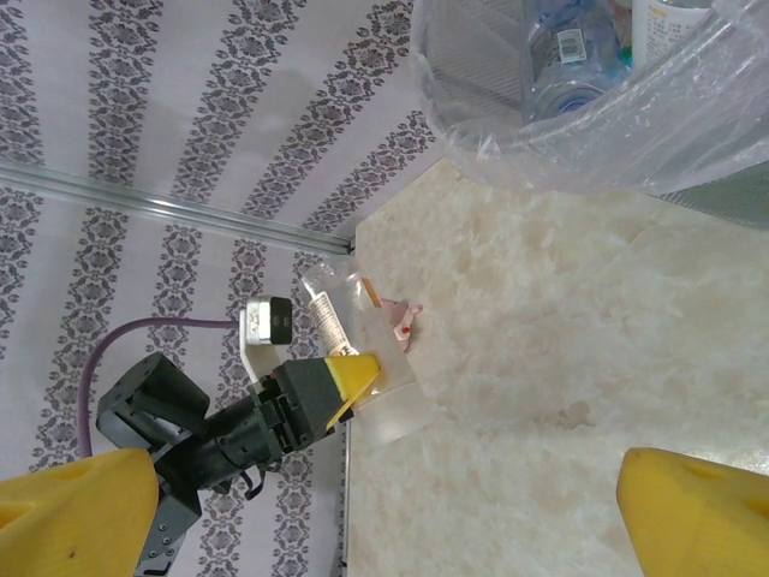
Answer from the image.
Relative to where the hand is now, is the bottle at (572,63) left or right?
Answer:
right
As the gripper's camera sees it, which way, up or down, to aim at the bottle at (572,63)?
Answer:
up
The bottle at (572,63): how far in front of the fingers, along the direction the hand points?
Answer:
about 18.5 cm
